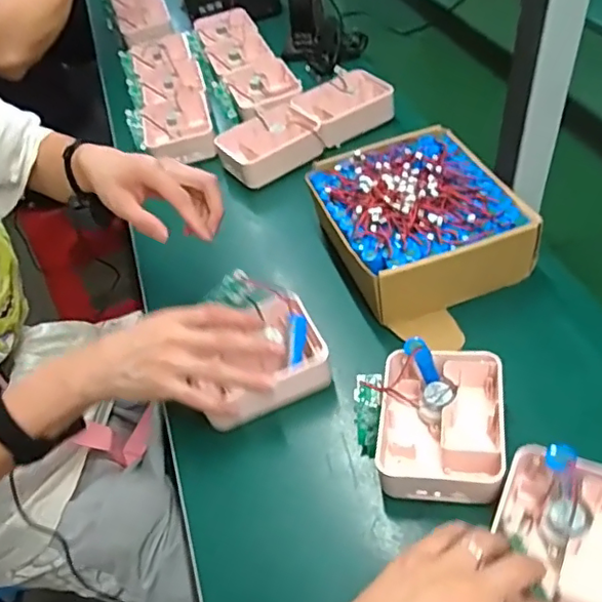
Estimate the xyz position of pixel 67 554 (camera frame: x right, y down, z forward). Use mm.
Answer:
(-257, 280, 628)

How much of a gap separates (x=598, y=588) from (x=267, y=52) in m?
0.896

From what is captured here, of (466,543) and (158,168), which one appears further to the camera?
(158,168)

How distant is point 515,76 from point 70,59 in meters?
1.169

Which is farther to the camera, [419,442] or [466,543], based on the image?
[419,442]

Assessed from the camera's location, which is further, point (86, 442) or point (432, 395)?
point (86, 442)

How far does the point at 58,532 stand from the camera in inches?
25.32

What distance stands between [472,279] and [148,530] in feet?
1.471

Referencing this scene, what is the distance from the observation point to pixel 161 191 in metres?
0.601

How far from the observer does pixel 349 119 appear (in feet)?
2.752

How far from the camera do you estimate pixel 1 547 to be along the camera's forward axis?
63.8cm

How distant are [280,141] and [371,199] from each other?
0.837 feet

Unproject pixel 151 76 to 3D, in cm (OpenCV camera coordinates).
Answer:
(-24.7, -36.8, 103.7)

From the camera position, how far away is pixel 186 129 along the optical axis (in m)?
0.894

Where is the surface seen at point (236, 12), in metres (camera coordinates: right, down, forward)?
(-0.113, -0.512, 1.125)

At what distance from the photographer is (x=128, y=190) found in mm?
601

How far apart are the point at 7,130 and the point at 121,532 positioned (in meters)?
0.492

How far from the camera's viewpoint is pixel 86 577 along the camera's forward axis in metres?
0.635

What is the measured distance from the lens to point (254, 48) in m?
1.024

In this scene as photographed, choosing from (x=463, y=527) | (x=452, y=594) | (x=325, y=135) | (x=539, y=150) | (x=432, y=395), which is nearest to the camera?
(x=452, y=594)

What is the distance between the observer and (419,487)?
44.6cm

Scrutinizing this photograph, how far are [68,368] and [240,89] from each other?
579mm

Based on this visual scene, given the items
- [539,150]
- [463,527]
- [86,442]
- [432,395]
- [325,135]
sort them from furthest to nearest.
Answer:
1. [325,135]
2. [86,442]
3. [539,150]
4. [432,395]
5. [463,527]
